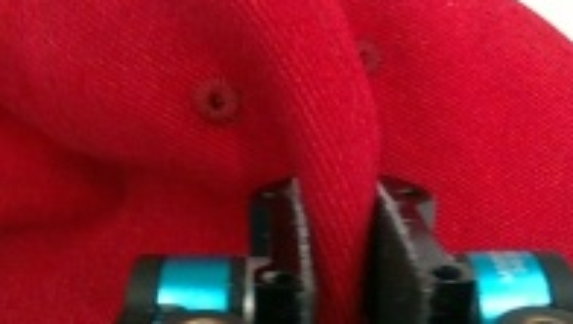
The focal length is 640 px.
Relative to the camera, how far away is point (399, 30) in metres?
0.149

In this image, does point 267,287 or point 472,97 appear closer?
point 267,287

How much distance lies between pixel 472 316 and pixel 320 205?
3.1cm

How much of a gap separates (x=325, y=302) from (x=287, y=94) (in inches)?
1.34

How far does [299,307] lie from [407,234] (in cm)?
1.9

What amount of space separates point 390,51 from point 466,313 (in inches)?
3.29

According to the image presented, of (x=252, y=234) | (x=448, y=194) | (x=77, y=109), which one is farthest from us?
(x=448, y=194)

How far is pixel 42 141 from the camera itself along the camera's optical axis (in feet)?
0.503

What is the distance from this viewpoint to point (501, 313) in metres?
0.078

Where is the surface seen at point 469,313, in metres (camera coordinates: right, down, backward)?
(0.023, 0.019, -0.079)

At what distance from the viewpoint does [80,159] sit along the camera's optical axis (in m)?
0.150

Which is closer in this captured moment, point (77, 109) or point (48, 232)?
point (77, 109)

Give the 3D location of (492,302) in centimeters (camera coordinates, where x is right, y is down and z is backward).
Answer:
(2.6, 1.8, -7.9)

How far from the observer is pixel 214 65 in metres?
0.116

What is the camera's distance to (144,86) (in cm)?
11.8

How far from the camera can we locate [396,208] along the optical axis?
3.81 inches

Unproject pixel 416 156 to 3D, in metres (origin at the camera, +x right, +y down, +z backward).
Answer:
(0.029, -0.001, -0.145)

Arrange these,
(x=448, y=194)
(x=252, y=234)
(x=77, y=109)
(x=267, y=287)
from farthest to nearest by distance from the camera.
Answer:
(x=448, y=194)
(x=77, y=109)
(x=252, y=234)
(x=267, y=287)

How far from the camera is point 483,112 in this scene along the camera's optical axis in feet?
0.484

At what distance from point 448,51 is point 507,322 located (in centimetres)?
9.0

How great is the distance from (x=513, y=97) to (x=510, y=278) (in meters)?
0.077

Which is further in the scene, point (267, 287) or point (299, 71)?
point (299, 71)

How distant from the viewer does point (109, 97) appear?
119 millimetres
